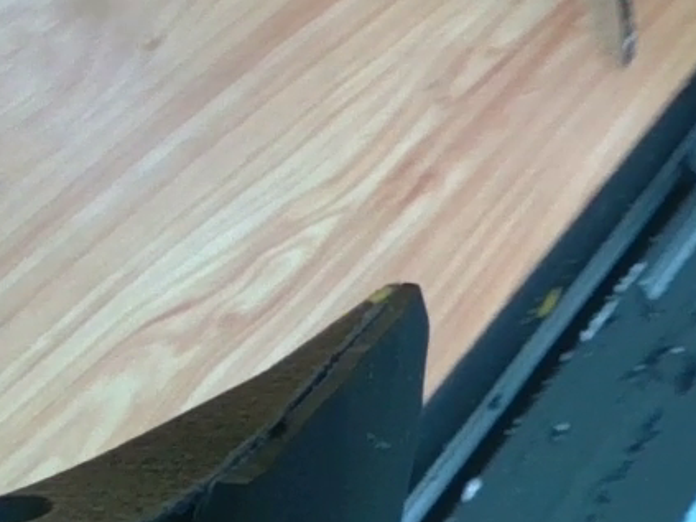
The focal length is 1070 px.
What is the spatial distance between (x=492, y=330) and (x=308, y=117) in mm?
106

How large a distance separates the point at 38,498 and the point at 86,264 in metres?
0.20

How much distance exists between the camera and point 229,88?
0.29 meters

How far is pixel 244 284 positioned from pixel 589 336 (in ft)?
0.48

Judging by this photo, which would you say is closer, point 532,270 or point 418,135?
point 418,135

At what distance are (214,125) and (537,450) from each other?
0.574 feet

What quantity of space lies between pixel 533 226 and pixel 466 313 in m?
0.04

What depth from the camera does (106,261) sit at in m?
0.28

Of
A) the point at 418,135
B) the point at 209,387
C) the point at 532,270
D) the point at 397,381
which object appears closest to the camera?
the point at 397,381

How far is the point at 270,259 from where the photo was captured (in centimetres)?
31.0

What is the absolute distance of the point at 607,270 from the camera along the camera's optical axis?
40.0cm

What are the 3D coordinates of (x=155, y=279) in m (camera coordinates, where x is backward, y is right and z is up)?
(-0.291, -0.046, -0.004)

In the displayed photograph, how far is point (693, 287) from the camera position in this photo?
429 mm

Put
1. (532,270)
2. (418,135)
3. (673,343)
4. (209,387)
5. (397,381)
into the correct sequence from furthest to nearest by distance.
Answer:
(673,343)
(532,270)
(418,135)
(209,387)
(397,381)

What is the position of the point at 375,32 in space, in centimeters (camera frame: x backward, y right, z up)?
(-31.4, 0.9, 6.6)

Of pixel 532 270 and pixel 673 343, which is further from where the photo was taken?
pixel 673 343

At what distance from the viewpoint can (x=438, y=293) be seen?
348 millimetres

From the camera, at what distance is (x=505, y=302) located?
0.37 meters

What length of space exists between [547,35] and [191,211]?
137 millimetres

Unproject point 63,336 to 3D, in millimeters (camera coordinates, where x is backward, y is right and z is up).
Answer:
(-280, -64, -17)

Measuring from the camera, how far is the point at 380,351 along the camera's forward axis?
125 millimetres

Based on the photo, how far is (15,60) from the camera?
0.852 ft
